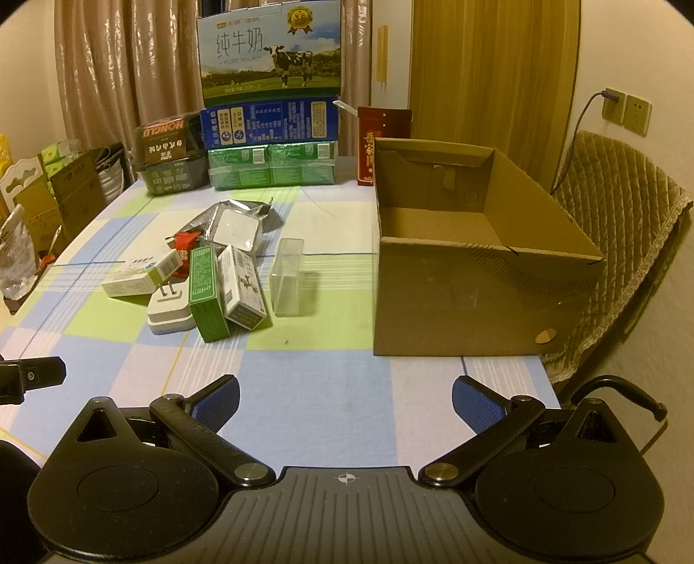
- Which one is more distant from the lens: the spot at (352, 396) or the spot at (237, 92)?
- The farther one is the spot at (237, 92).
- What is the distance between the camera and the spot at (276, 272)?
- Its depth is about 13.0 inches.
- Work out how far the spot at (548, 206) is from the camera's viewpoint.
- I'd say 12.4 inches.
- Quick one: depth of the spot at (512, 189)?
- Estimated at 16.1 inches.
- Depth estimate for the spot at (382, 409), please.
- I'd estimate 10.6 inches.
- Measure how far the spot at (237, 92) and the spot at (548, 206) are from each other.
- Roughly 21.7 inches in a straight line.
- Guess how far the spot at (105, 353) is from the lens.
- About 12.0 inches.
